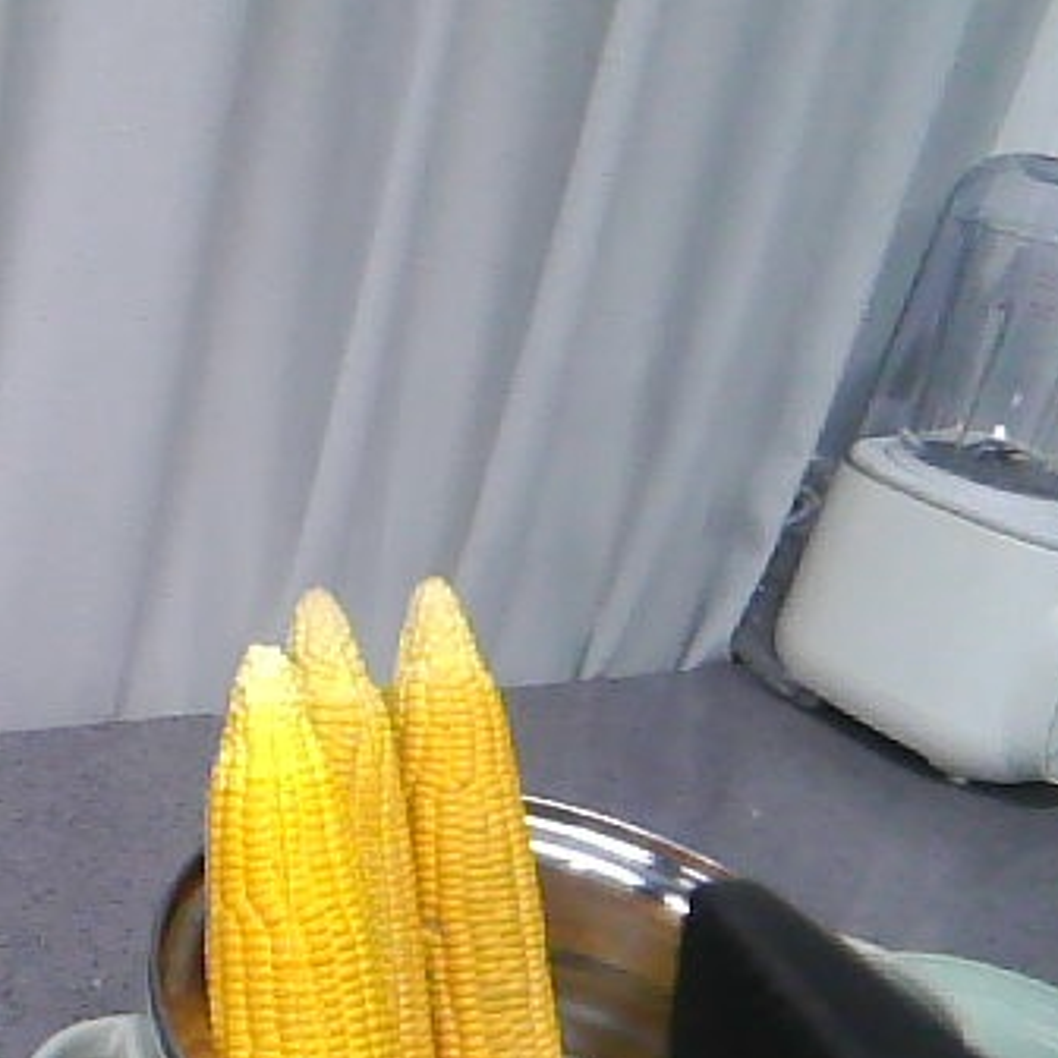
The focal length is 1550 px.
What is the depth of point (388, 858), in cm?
46.5
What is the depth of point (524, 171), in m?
0.808
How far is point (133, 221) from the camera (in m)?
0.694
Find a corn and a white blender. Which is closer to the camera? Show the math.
Corn: at (458, 757), depth ~ 49.1 cm
White blender: at (996, 599), depth ~ 91.0 cm
Depths: 49.1 < 91.0
Closer: corn
